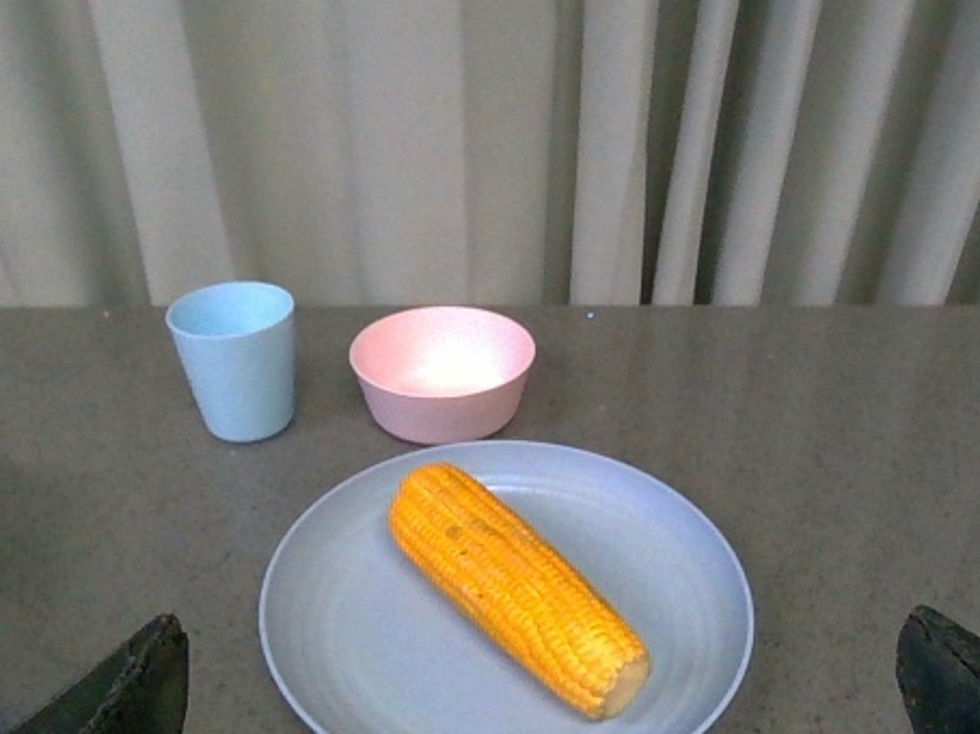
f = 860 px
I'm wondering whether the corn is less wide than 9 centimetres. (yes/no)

yes

